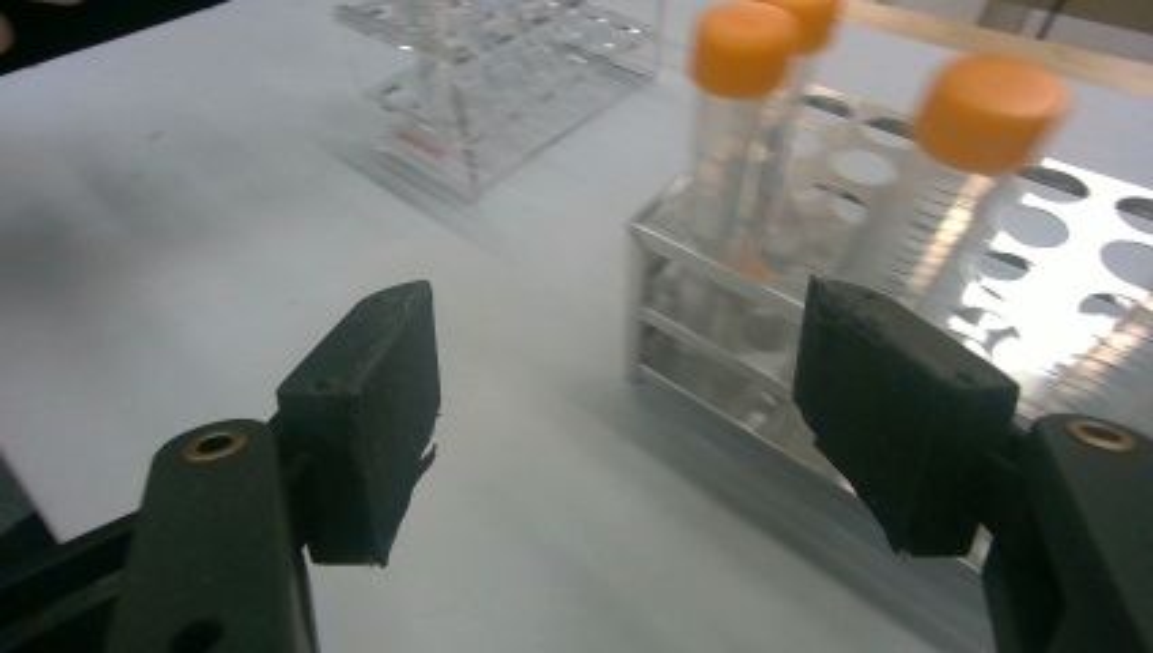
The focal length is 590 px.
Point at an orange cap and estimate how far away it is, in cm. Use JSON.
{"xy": [993, 104], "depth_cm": 9.4}
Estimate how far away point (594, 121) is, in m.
0.33
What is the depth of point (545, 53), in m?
0.29
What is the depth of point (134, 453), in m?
0.20
